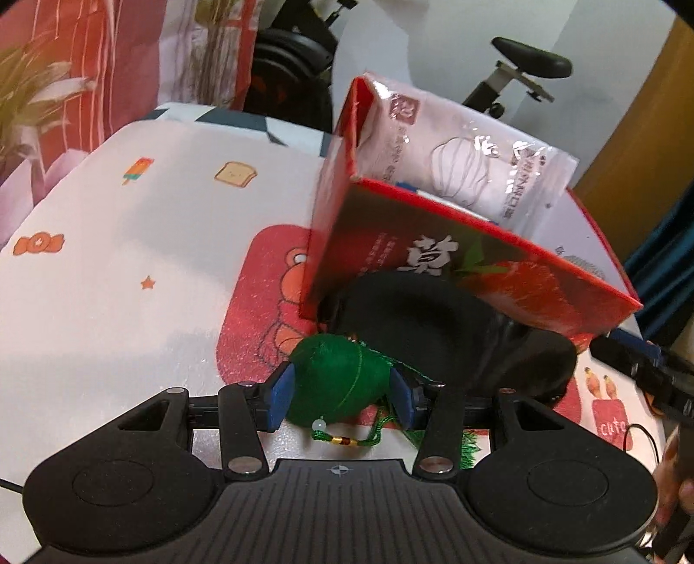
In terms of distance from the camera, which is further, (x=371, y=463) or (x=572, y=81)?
(x=572, y=81)

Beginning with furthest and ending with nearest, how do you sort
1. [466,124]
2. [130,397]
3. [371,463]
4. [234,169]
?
[234,169] → [466,124] → [130,397] → [371,463]

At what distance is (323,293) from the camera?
0.711 ft

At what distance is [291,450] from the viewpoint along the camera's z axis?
18.3 centimetres

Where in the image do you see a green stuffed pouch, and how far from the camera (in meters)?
[341, 382], 0.161 meters

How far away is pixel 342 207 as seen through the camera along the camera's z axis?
162mm

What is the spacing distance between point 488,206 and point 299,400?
0.308m

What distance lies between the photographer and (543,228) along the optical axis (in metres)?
0.348

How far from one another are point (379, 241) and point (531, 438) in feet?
0.444

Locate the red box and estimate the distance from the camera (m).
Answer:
[460,265], 0.187 m

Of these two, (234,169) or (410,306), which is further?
(234,169)

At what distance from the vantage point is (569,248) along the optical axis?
307 millimetres

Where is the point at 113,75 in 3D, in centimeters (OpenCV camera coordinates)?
(-27.1, -25.8, 24.7)

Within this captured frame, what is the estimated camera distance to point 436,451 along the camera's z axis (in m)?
0.063

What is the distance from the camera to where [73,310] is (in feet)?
0.591

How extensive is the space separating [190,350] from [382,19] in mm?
982

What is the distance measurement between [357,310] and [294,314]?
0.212 feet

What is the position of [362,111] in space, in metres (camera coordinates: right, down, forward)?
(0.021, -0.179, 0.287)

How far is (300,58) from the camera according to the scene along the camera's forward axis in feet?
2.275
